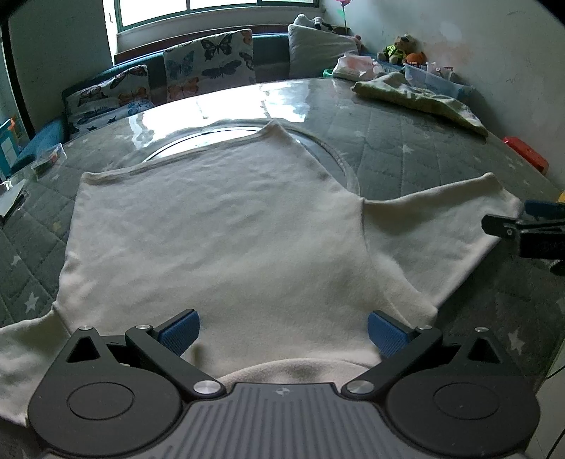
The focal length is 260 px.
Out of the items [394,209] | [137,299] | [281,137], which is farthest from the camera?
[281,137]

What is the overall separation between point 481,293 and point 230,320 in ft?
0.651

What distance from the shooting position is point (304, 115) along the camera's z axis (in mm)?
384

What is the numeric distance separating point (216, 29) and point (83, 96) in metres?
1.190

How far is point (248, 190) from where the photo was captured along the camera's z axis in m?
0.253

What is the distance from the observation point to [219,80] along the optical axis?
1412 mm

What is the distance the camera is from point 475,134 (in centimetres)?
40.0

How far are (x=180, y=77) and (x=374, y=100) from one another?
147.3 cm

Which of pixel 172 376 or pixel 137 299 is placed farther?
pixel 137 299

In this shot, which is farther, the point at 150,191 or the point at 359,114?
the point at 359,114

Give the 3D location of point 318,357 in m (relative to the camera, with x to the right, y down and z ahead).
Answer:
(0.019, 0.063, 0.142)

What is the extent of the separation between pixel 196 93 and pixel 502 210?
67.61 inches

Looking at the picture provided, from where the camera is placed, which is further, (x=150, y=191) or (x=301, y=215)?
(x=150, y=191)

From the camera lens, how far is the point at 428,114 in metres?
0.435

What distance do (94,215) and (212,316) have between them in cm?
19.1

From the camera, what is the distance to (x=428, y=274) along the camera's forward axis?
0.183m

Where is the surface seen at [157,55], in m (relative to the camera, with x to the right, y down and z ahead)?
(-0.839, -1.270, 1.226)

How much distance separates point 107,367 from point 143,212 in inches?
8.19

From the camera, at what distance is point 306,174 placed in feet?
0.880

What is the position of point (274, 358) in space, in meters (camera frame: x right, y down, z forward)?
(-0.006, 0.064, 0.145)

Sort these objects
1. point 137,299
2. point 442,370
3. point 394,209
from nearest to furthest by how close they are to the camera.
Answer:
point 442,370, point 137,299, point 394,209

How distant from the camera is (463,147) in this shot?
13.66 inches

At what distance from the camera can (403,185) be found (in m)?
0.263
